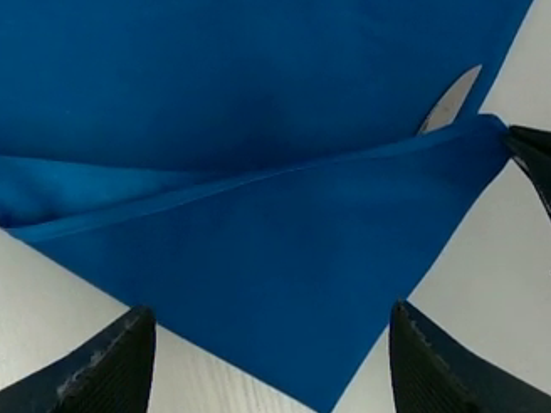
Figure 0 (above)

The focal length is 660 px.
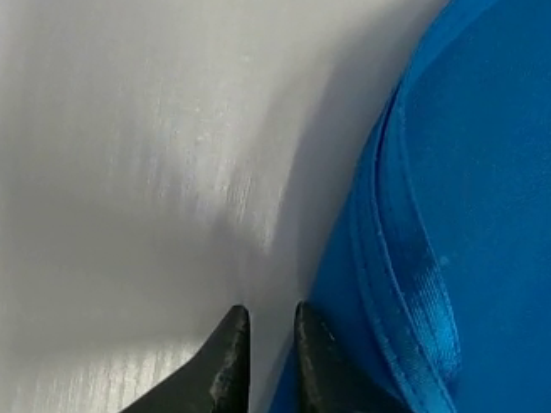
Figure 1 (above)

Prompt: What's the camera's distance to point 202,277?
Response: 144 mm

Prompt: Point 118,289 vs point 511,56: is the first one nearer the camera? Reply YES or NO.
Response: YES

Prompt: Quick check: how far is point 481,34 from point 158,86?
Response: 77 mm

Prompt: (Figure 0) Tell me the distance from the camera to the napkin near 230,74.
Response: 397 mm

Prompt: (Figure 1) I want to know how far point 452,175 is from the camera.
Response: 163 mm

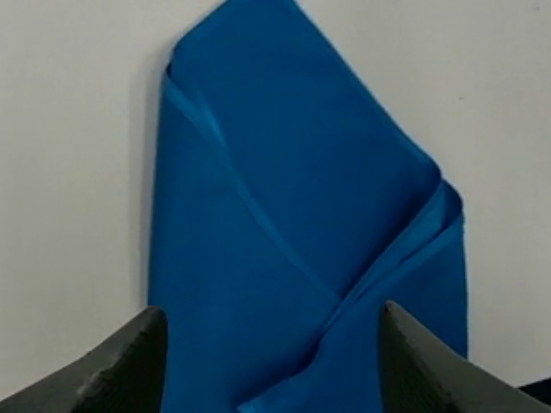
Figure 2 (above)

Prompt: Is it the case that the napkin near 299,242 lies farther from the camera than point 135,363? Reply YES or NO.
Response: YES

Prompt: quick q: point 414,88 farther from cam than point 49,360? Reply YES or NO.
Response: YES

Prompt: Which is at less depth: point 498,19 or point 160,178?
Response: point 160,178

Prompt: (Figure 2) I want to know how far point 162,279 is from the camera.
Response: 385 mm

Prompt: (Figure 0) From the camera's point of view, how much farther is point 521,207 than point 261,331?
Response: 71 mm

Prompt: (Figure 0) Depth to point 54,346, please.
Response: 352 mm

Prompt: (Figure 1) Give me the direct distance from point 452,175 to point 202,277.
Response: 67 mm

